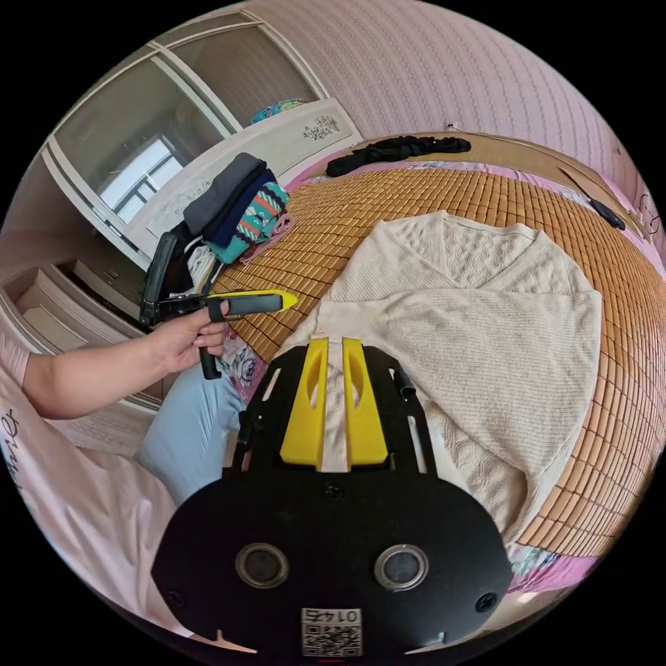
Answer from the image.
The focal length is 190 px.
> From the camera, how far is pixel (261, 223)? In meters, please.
0.501 meters
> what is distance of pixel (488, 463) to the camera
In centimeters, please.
13.2 centimeters
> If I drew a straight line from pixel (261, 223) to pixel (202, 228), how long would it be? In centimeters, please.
19.2 centimeters
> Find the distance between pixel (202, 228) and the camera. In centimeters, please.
45.8 centimeters
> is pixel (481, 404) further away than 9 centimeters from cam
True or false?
true
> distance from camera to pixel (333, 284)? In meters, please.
0.325 meters
